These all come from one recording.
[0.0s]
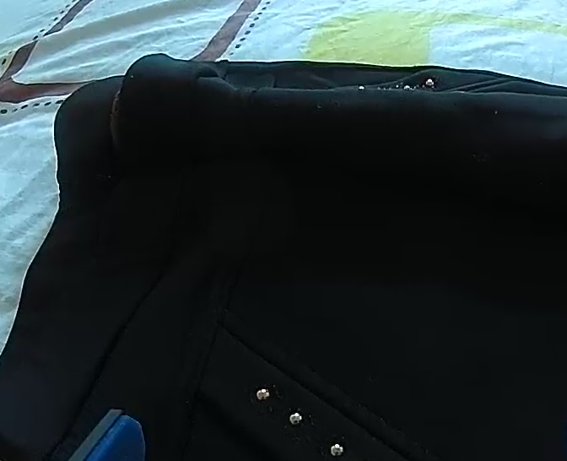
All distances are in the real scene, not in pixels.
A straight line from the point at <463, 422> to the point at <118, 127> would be 7.7 in long.
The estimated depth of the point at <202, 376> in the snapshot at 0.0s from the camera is 7.2 in.
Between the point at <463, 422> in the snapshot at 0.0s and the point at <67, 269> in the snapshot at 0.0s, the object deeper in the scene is the point at <67, 269> in the snapshot at 0.0s.
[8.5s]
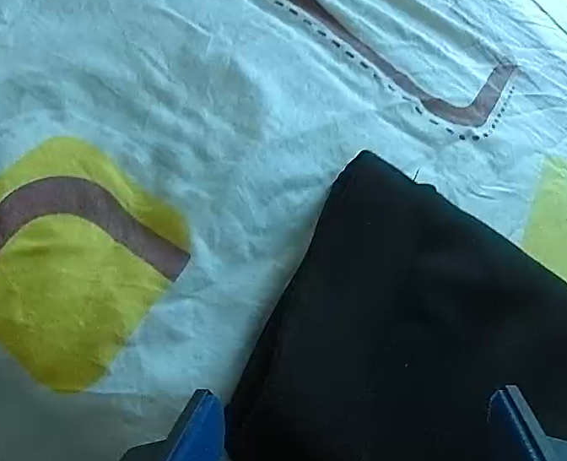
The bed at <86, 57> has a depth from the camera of 8.1 in.
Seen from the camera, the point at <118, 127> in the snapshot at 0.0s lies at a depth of 9.3 in.
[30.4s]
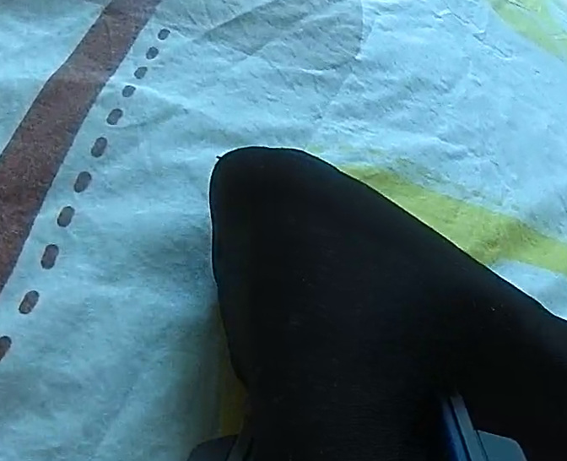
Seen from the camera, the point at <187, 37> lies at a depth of 6.8 in.
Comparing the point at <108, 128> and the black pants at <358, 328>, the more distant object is the point at <108, 128>.
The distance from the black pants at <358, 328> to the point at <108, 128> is 3.4 in.
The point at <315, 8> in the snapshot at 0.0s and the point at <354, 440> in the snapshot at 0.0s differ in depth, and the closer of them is the point at <354, 440> in the snapshot at 0.0s.
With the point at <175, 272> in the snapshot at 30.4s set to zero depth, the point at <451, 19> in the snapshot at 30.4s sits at 6.4 in.
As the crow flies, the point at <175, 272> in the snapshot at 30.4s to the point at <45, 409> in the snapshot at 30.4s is 1.8 in.
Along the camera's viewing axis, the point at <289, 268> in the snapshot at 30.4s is 4.3 in out.
